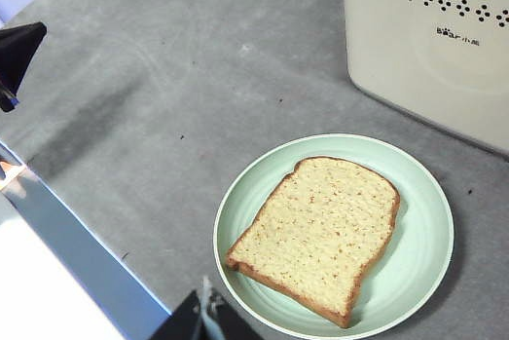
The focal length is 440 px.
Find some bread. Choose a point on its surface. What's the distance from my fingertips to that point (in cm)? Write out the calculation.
Where the fingertips would meet: pixel (205, 300), depth ≈ 13.4 cm
Bread: pixel (321, 227), depth ≈ 38.2 cm
Ahead = object depth - fingertip depth = 38.2 - 13.4 = 24.8 cm
Right of the fingertips ≈ 10.1 cm
Down from the fingertips ≈ -1.6 cm
Straight-line distance = sqrt(ahead^2 + right^2 + down^2) = sqrt(24.8^2 + 10.1^2 + (-1.6)^2) = 26.8 cm
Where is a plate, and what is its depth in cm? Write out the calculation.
Location: (406, 276)
Edges: (213, 237), (453, 237)
Size in pixels = 453 - 213 = 240 px
Actual size ≈ 19.6 cm
Distance from the camera = focal length * actual size / size in pixels = 440 * 19.6 / 240 = 35.9 cm
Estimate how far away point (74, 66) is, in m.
0.650
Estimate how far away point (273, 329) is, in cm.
37.7
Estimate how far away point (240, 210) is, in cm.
43.0
